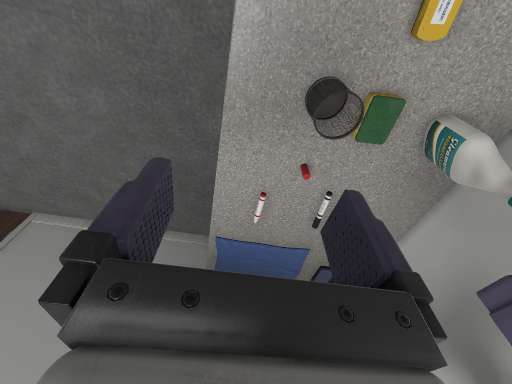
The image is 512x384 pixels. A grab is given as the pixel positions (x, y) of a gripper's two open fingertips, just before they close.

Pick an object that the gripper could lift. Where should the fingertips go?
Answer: [[297, 171], [313, 166]]

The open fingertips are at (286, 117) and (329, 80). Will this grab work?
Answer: No

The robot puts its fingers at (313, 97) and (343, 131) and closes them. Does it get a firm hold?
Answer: Yes

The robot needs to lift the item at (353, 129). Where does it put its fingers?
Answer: [[312, 127], [357, 91]]

